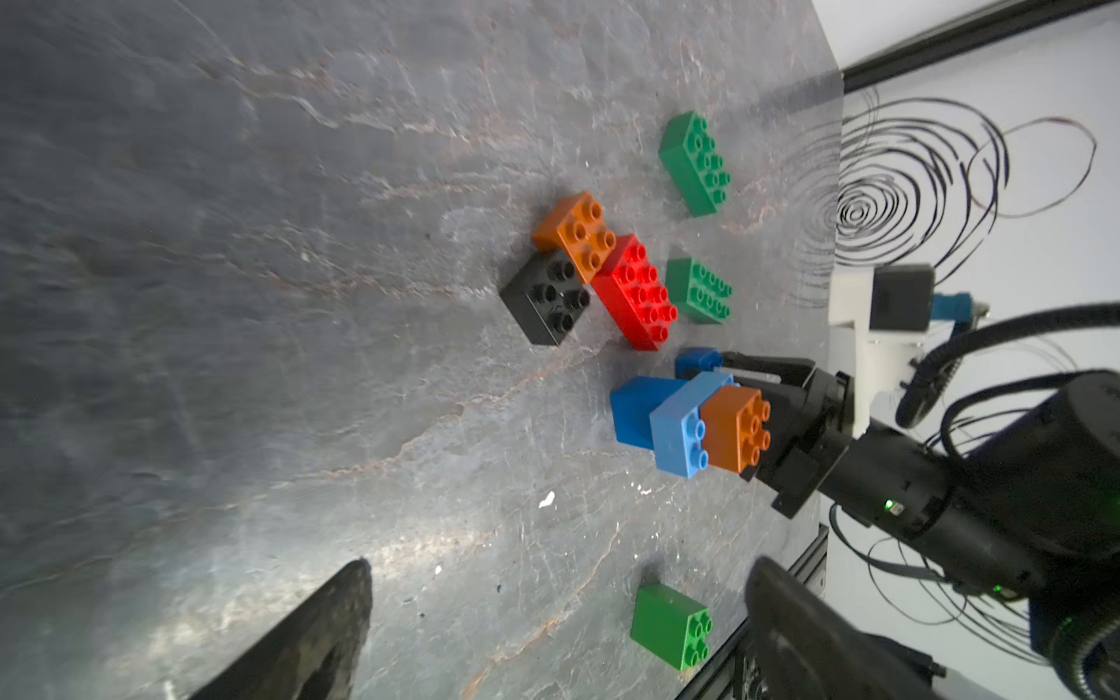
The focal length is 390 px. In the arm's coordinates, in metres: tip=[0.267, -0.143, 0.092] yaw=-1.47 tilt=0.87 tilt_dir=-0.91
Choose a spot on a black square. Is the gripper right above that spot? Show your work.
Black square: at (546, 297)
Spot straight below the gripper: (403, 482)
Gap right in the picture ≈ 0.058 m
Gap up in the picture ≈ 0.070 m
Picture right, in the arm's axes = (cos(yaw), sin(yaw)) = (cos(-1.47), sin(-1.47)) = (0.101, -0.995)
Picture up, in the arm's axes = (-sin(yaw), cos(yaw)) = (0.995, 0.101)
Move = gap right · picture right + gap up · picture up = 0.058 · (0.101, -0.995) + 0.070 · (0.995, 0.101) = (0.076, -0.051) m
Goal = tip + move = (0.267, -0.143) + (0.076, -0.051) = (0.343, -0.194) m
Length of the move = √(0.076² + (-0.051)²) = 0.092 m
Lined up (within 0.02 m)? 0.092 ≥ 0.02, so no
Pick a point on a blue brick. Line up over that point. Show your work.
Blue brick: at (674, 419)
Spot straight below the gripper: (403, 482)
Gap right in the picture ≈ 0.115 m
Gap up in the picture ≈ 0.014 m
Picture right, in the arm's axes = (cos(yaw), sin(yaw)) = (cos(-1.47), sin(-1.47)) = (0.101, -0.995)
Picture up, in the arm's axes = (-sin(yaw), cos(yaw)) = (0.995, 0.101)
Move = gap right · picture right + gap up · picture up = 0.115 · (0.101, -0.995) + 0.014 · (0.995, 0.101) = (0.026, -0.113) m
Goal = tip + move = (0.267, -0.143) + (0.026, -0.113) = (0.293, -0.256) m
Length of the move = √(0.026² + (-0.113)²) = 0.116 m
Already lined up (within 0.02 m)? 0.116 ≥ 0.02, so no
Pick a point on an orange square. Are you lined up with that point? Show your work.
Orange square: at (737, 412)
Spot straight below the gripper: (403, 482)
Gap right in the picture ≈ 0.133 m
Gap up in the picture ≈ 0.019 m
Picture right, in the arm's axes = (cos(yaw), sin(yaw)) = (cos(-1.47), sin(-1.47)) = (0.101, -0.995)
Picture up, in the arm's axes = (-sin(yaw), cos(yaw)) = (0.995, 0.101)
Move = gap right · picture right + gap up · picture up = 0.133 · (0.101, -0.995) + 0.019 · (0.995, 0.101) = (0.032, -0.130) m
Goal = tip + move = (0.267, -0.143) + (0.032, -0.130) = (0.299, -0.273) m
Length of the move = √(0.032² + (-0.130)²) = 0.134 m
Lined up (within 0.02 m)? 0.134 ≥ 0.02, so no
